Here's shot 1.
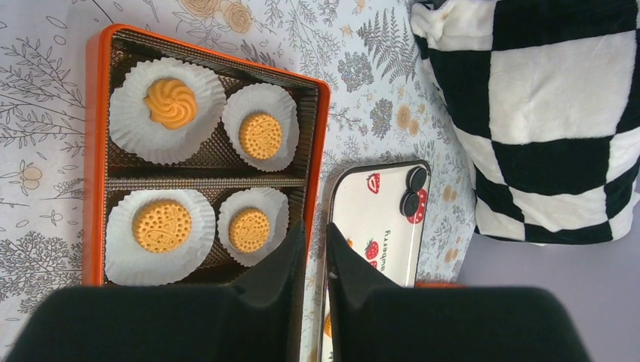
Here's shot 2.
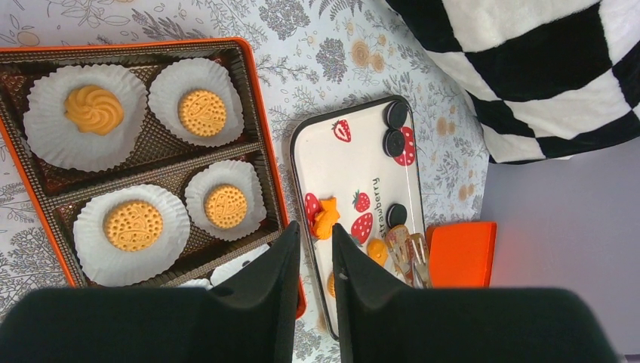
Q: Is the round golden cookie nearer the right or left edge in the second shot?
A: left
